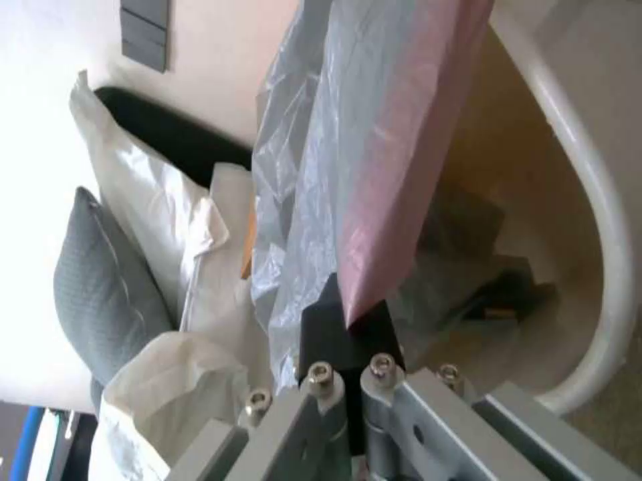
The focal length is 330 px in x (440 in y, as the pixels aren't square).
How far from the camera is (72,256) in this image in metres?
0.69

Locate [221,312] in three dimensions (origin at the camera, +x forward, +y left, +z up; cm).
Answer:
(65.7, 20.2, -10.7)

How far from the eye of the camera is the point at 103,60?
71.4 cm

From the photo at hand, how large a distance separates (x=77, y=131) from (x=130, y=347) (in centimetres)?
37.6

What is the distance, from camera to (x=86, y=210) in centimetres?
68.3

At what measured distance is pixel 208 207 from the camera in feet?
2.35

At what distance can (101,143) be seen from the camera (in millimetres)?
726

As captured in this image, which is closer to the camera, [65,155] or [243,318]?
[243,318]

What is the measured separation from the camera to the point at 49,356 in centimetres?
148.6

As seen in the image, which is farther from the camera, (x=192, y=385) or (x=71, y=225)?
(x=71, y=225)

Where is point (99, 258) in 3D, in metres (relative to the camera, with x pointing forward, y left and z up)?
(0.679, 0.466, -0.027)

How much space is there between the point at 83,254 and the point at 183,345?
327 millimetres

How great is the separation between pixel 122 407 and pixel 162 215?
1.273ft

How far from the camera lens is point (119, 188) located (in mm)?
733

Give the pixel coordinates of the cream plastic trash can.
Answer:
(588,201)

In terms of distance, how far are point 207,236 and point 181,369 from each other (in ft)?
0.80

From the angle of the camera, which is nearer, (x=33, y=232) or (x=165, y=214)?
(x=165, y=214)

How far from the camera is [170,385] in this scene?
0.49m
